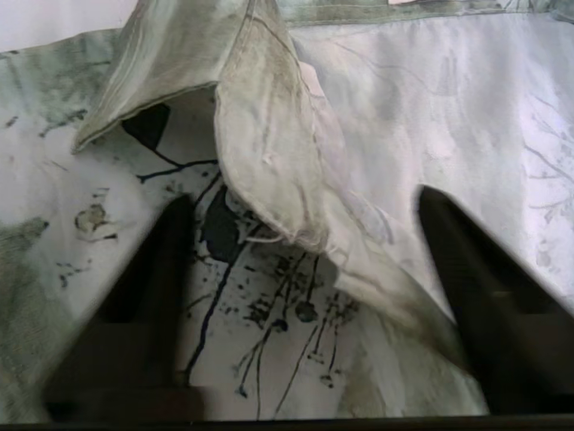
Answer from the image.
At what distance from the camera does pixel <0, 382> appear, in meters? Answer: 0.098 m
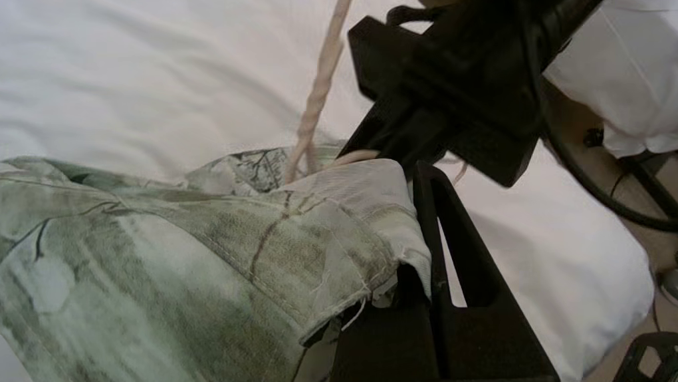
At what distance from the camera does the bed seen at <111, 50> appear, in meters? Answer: 0.434 m
